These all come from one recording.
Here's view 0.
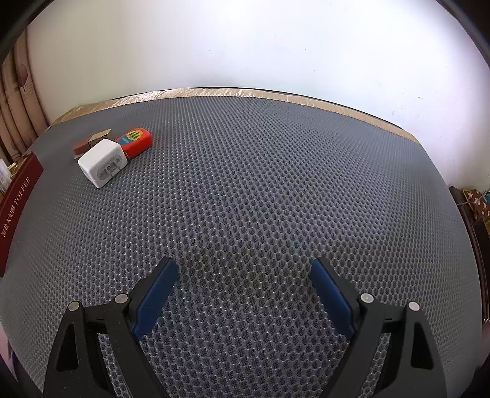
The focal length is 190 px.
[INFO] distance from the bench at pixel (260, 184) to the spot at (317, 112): 8.4 inches
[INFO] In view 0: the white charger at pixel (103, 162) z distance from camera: 6.2 inches
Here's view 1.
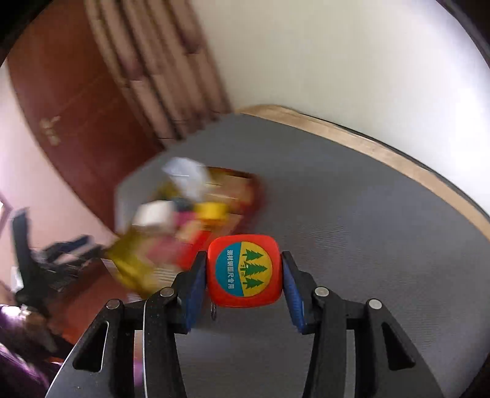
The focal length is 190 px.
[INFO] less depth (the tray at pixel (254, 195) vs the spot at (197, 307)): the spot at (197, 307)
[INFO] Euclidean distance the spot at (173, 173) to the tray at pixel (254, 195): 5.1 inches
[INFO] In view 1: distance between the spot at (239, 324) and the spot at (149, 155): 38.2 inches
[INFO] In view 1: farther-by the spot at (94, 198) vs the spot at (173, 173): 21.6 inches
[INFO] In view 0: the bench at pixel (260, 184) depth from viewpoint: 6.8 inches
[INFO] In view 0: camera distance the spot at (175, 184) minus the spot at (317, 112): -4.1 inches
